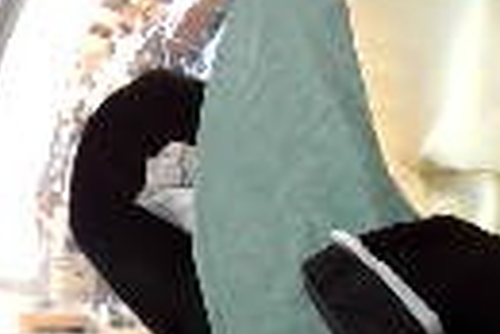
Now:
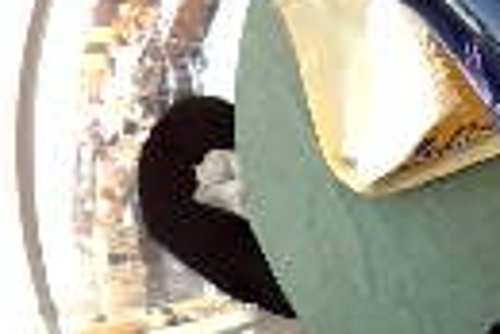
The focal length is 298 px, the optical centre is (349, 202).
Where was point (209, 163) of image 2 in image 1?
[165, 158]
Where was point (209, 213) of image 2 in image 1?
[153, 224]
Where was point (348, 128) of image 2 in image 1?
[441, 104]
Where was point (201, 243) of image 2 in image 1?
[136, 264]
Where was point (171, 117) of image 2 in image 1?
[130, 91]
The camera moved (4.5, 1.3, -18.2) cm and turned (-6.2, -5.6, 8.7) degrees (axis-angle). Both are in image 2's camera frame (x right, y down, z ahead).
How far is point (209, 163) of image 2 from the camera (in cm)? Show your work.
Same point in image 1: (165, 158)
Lens distortion: too large to triangulate
Estimated depth ~ 71.7 cm
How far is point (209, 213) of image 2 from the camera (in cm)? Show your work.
Same point in image 1: (153, 224)
Lens distortion: too large to triangulate
Estimated depth ~ 71.8 cm
